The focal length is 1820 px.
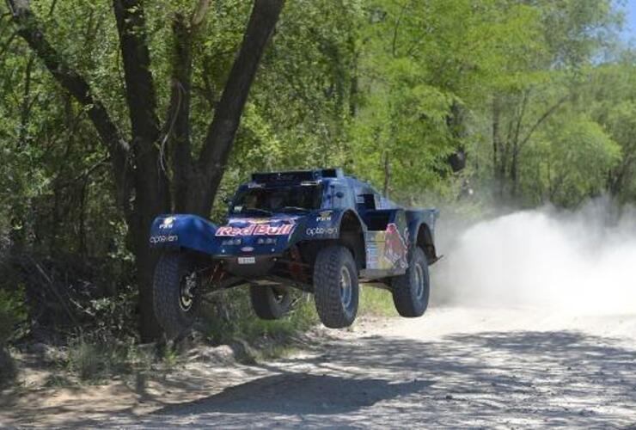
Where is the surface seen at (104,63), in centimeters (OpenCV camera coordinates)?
(-335, -238, 2858)

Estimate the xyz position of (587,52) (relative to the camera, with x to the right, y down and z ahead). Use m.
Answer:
(10.77, -6.47, 72.81)

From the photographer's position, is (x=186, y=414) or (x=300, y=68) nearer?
(x=186, y=414)

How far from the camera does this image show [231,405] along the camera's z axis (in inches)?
856

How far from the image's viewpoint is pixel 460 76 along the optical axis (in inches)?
1939

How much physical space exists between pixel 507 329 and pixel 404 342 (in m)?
4.35

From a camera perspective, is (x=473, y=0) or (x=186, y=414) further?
(x=473, y=0)

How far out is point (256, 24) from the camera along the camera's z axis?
25000mm

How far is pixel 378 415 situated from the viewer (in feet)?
66.3

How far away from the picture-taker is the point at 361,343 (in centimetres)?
3591

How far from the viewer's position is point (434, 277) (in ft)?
175

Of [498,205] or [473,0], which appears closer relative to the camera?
[473,0]

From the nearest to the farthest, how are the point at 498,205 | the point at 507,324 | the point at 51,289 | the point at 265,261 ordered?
the point at 265,261 < the point at 51,289 < the point at 507,324 < the point at 498,205

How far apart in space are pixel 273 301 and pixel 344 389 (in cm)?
251

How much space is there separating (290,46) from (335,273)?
11.4 m

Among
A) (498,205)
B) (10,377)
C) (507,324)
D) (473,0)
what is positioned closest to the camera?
(10,377)

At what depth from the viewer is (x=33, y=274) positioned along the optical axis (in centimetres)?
2847

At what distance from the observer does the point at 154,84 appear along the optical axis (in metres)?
27.8

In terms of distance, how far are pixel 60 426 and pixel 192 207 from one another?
23.4 feet

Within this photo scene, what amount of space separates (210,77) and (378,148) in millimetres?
14907

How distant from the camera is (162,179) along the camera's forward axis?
1096 inches

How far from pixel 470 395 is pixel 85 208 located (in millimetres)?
10568

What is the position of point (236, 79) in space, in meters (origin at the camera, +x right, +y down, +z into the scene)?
(-1.14, -1.90, 25.56)
